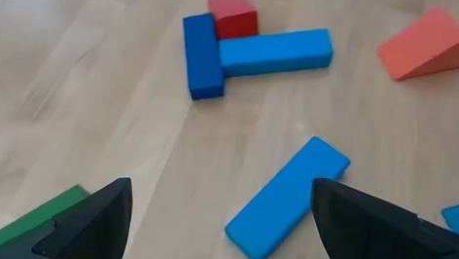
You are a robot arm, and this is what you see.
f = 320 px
Measuring horizontal pixel position from the image's left edge, is the orange wedge at (429, 44) nearer to that edge than the blue bar at (285, 198)?
(A) yes (B) no
=> B
If the robot turned its wrist camera as little as possible so that the orange wedge at (429, 44) ended up dead centre, would it turn right or left?
(A) right (B) left
=> A
